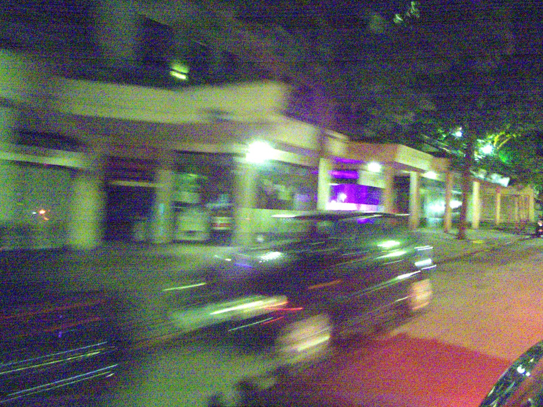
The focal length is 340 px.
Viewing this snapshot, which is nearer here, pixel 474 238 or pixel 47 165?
pixel 47 165

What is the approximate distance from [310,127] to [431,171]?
10722mm

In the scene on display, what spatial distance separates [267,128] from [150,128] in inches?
103

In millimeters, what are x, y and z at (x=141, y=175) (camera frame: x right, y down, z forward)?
(-4336, -899, 10902)

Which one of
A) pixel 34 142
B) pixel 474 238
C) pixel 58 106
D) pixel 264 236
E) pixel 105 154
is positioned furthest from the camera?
pixel 474 238

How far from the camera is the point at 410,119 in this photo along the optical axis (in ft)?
67.0

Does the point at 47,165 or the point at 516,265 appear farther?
the point at 516,265

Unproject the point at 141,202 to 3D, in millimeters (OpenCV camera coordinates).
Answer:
(-6325, -55, 15964)

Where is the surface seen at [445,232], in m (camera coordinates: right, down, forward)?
(7.74, 1.24, 15.65)

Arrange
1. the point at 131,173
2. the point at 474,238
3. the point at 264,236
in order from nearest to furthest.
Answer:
the point at 264,236, the point at 131,173, the point at 474,238

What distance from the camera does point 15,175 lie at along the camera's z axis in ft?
20.5

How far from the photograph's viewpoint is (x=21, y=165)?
6327 millimetres

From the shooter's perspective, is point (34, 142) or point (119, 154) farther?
point (119, 154)

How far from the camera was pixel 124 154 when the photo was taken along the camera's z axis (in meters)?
9.65

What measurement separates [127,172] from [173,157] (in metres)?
2.11

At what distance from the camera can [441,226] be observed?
61.8 feet

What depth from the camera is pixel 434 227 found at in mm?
18223

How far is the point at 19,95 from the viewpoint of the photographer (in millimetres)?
4632

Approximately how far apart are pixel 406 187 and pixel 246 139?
13.5 m

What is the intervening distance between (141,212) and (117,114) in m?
10.3

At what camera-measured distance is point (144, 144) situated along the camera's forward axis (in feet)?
31.2

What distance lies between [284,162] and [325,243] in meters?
5.95

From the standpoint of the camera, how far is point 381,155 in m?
12.2
